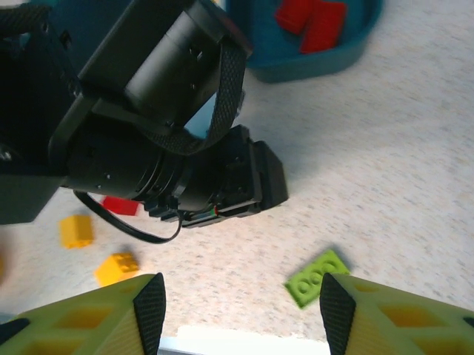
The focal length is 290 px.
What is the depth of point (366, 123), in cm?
31.4
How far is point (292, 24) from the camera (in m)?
0.340
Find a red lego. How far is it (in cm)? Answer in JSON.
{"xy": [126, 207], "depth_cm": 38.5}
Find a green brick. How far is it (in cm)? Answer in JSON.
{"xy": [304, 286], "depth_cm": 30.0}
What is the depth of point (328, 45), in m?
0.317
